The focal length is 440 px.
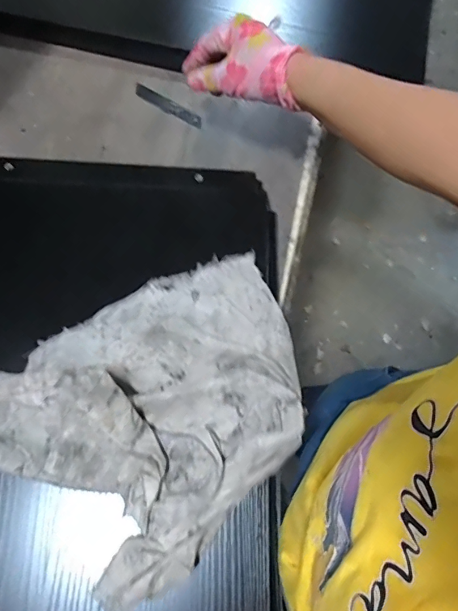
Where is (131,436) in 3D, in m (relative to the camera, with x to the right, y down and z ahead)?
(-0.076, 0.101, 0.342)

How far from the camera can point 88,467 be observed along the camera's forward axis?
0.332m

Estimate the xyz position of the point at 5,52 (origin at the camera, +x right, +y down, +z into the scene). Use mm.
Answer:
(-285, -322, 562)

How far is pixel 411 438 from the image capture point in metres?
0.236

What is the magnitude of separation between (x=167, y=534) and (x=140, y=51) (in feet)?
1.823

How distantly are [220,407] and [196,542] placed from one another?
10.2cm

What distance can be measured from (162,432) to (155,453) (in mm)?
25

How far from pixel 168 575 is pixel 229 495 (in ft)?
0.219

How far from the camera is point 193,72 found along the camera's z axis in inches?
17.78

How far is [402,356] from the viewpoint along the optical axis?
4.244 ft

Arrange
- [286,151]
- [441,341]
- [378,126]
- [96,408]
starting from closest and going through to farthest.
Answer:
1. [96,408]
2. [378,126]
3. [286,151]
4. [441,341]

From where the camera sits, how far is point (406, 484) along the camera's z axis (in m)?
0.225

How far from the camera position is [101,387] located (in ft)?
1.078

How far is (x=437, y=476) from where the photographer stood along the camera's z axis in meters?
0.214

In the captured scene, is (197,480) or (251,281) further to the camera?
(251,281)

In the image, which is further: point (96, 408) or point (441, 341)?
point (441, 341)

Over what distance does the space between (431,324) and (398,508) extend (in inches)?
48.30

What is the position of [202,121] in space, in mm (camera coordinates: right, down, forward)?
(-33, -231, 551)

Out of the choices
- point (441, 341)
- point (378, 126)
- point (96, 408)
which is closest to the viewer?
point (96, 408)

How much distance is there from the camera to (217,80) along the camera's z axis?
0.425m

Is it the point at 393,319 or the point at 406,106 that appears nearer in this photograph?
the point at 406,106

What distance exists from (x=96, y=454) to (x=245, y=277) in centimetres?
19.4

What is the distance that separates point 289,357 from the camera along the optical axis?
38.5 cm
